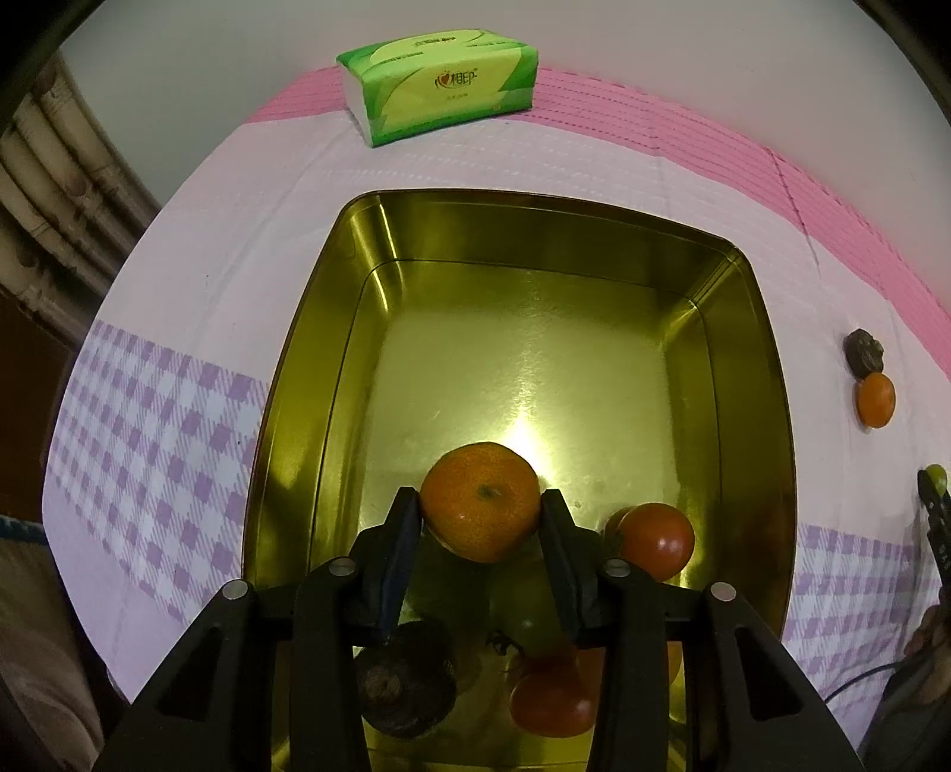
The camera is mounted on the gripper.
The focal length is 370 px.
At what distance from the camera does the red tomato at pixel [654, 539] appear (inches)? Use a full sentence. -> Looking through the camera, the red tomato at pixel [654, 539] is about 4.2 in away.
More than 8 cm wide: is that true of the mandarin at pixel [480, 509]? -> no
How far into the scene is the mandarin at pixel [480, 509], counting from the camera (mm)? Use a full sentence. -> Seen from the camera, the mandarin at pixel [480, 509] lies at a depth of 105 mm.
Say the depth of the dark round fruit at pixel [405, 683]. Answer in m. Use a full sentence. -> From the lens, the dark round fruit at pixel [405, 683] is about 0.093 m away.
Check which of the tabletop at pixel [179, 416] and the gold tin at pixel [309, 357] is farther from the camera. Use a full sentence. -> Of the tabletop at pixel [179, 416] and the gold tin at pixel [309, 357], the one sitting further away is the tabletop.
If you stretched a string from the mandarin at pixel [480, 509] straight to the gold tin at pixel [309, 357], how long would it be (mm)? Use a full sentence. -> From the mandarin at pixel [480, 509] to the gold tin at pixel [309, 357] it is 78 mm.
